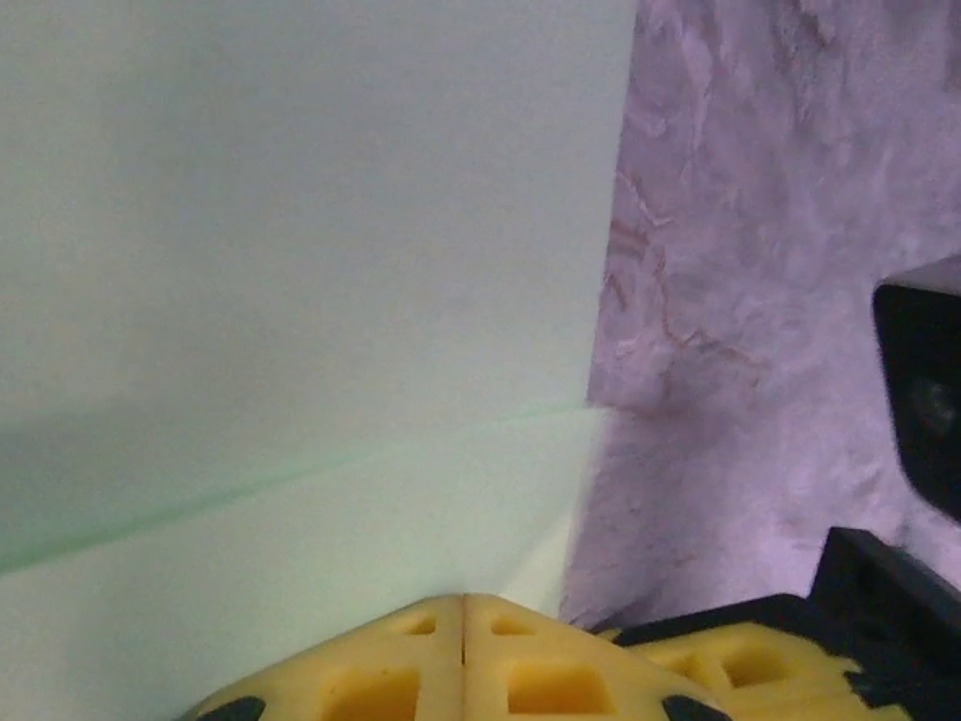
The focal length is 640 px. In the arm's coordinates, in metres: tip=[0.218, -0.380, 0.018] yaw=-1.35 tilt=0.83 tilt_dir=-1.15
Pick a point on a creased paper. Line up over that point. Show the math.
Creased paper: pixel (246, 244)
Spot straight below the gripper: (449, 626)
Offset right in the picture ≈ -0.026 m
Offset up in the picture ≈ 0.057 m
Picture right, in the arm's axes = (cos(yaw), sin(yaw)) = (cos(-1.35), sin(-1.35)) = (0.219, -0.976)
Picture up, in the arm's axes = (-sin(yaw), cos(yaw)) = (0.976, 0.219)
Move = offset right · picture right + offset up · picture up = -0.026 · (0.219, -0.976) + 0.057 · (0.976, 0.219) = (0.050, 0.038) m
Goal = tip + move = (0.218, -0.380) + (0.050, 0.038) = (0.268, -0.342) m
Length of the move = √(0.050² + 0.038²) = 0.063 m
Lined up before the move (within 0.02 m)? 0.063 ≥ 0.02, so no
